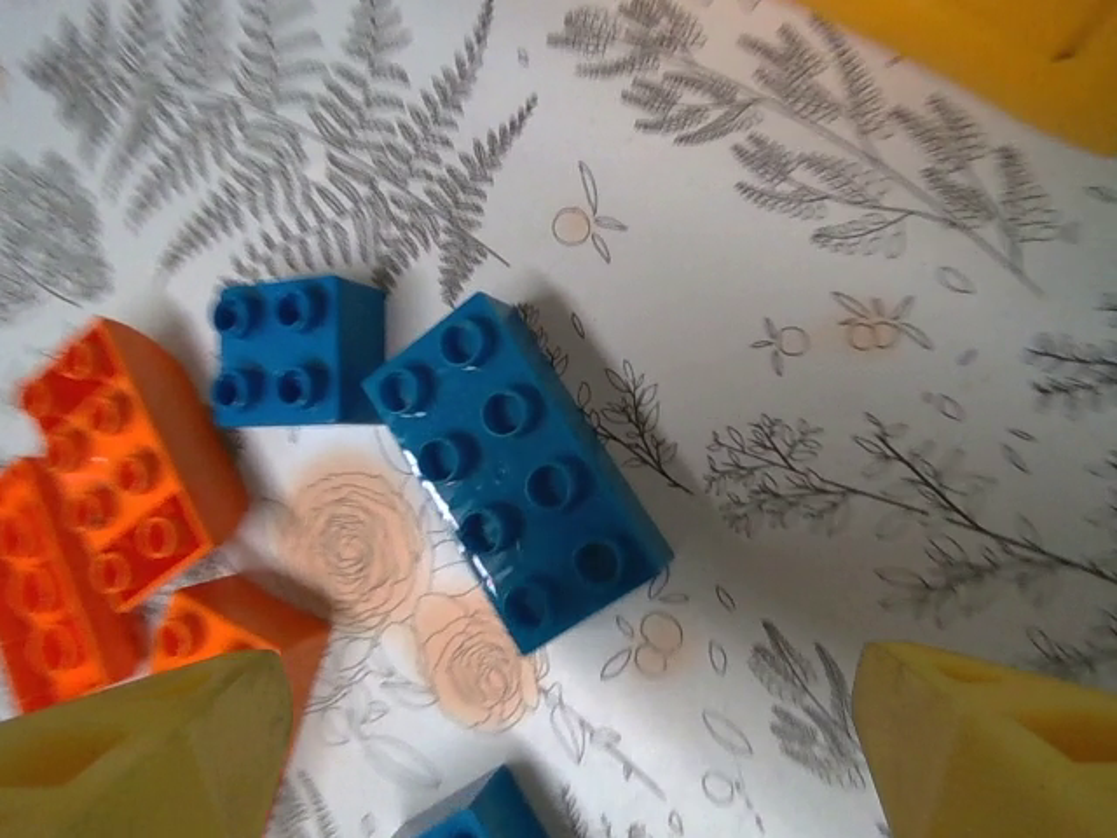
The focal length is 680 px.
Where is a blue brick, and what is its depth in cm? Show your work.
Position in the image: (555, 533)
Endpoints: (425, 335), (601, 608)
Apparent size = √((601 − 425)² + (608 − 335)²) = 325 px
Real size ≈ 6.2 cm
Depth = focal length × real size / apparent size = 680 × 6.2 / 325 = 13.0 cm
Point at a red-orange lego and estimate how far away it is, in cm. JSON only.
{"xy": [137, 454], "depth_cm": 15.6}
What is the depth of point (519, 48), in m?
0.152
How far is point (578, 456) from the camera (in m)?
0.126
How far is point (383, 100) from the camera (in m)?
0.162
